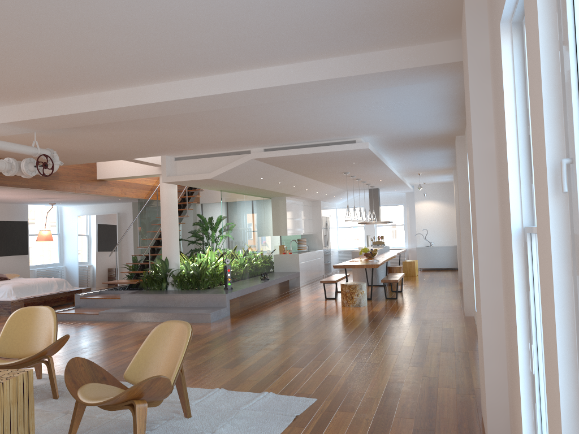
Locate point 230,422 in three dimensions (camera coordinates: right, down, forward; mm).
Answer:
(-425, 1481, 3602)

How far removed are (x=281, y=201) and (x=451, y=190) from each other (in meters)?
6.16

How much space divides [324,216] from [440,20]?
1185 cm

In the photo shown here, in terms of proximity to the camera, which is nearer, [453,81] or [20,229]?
[453,81]

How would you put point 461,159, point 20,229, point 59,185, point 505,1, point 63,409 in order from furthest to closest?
point 20,229 → point 59,185 → point 461,159 → point 63,409 → point 505,1

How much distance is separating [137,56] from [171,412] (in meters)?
2.80

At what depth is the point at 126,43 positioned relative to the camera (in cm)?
368

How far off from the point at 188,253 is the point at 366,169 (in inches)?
207

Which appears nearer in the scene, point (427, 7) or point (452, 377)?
point (427, 7)

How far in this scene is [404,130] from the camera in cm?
693

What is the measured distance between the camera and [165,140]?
698 centimetres

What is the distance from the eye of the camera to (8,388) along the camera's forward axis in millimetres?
3108

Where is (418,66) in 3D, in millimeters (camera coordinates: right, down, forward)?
(1021, -1187, 3964)

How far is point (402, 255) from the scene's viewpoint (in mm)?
16768

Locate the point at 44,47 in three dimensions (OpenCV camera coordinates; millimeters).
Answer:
(-1802, -1249, 3686)

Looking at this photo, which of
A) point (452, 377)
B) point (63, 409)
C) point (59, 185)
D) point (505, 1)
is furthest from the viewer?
point (59, 185)

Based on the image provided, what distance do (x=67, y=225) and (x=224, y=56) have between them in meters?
11.7

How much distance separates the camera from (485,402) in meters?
3.07

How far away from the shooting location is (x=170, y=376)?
3.42 m

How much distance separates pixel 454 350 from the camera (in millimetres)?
5461

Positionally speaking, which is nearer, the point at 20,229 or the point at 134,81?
the point at 134,81

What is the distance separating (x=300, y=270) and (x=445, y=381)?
8293 millimetres

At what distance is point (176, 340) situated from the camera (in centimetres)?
363
